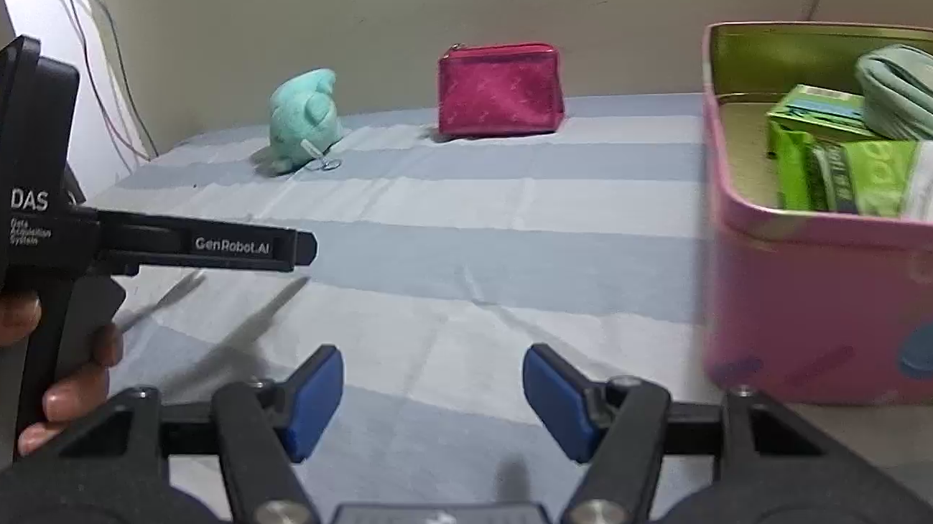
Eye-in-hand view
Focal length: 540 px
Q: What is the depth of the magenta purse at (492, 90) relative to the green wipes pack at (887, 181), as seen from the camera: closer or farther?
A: farther
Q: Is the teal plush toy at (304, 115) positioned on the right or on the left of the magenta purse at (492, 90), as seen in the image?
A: left
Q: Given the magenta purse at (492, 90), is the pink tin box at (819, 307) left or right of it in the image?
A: right
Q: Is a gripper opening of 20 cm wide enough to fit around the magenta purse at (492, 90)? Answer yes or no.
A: yes
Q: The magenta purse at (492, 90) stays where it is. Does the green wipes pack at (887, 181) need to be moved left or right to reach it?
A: left
